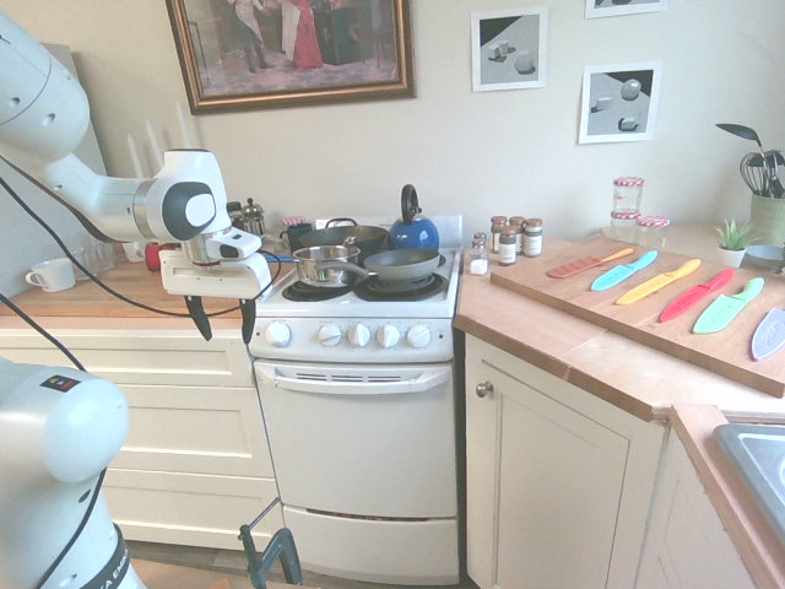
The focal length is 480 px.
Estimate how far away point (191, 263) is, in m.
0.84
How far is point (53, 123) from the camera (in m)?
0.48
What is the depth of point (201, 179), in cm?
74.4
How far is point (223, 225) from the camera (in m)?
0.80
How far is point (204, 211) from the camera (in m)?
0.73
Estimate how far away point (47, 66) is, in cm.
46.3
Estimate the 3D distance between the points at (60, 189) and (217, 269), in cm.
26.1
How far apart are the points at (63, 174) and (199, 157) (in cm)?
18.5
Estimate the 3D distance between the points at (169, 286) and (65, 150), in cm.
39.0
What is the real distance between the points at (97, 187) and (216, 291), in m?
0.25
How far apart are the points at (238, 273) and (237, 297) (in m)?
0.05
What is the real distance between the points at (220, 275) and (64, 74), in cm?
40.1
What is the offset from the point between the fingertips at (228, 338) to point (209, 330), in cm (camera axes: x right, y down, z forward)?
-3.9, -1.4, 0.4
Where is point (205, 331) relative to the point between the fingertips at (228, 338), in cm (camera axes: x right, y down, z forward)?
-4.2, -1.2, -0.7
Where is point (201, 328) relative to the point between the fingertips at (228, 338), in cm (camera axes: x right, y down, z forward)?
-4.8, -1.9, -0.9
